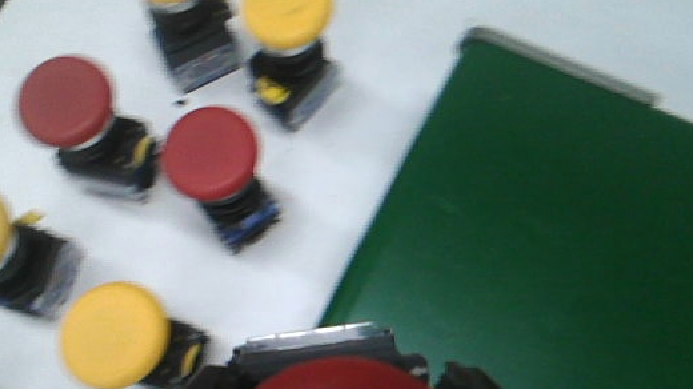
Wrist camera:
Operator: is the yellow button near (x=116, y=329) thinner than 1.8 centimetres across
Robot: Nope
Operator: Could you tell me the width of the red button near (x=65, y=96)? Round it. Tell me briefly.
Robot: It measures about 4 centimetres.
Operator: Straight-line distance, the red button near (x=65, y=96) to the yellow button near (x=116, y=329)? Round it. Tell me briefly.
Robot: The distance is about 10 centimetres.
